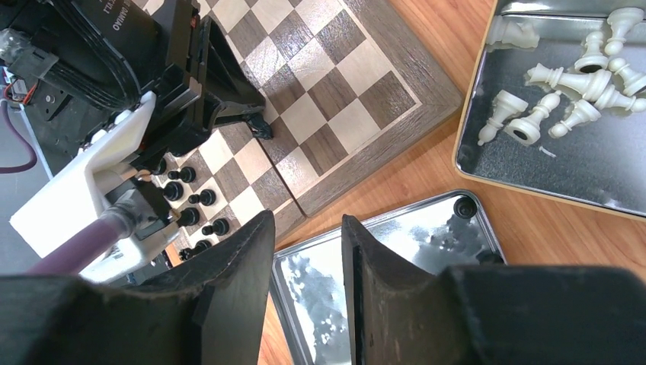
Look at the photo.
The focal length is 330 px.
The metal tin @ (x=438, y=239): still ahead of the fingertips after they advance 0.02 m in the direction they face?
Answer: yes
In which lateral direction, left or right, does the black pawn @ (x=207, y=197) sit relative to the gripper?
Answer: left
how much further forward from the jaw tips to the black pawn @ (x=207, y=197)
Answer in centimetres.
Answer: 9.6 cm
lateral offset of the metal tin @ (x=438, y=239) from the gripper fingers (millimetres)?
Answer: 95 mm to the right
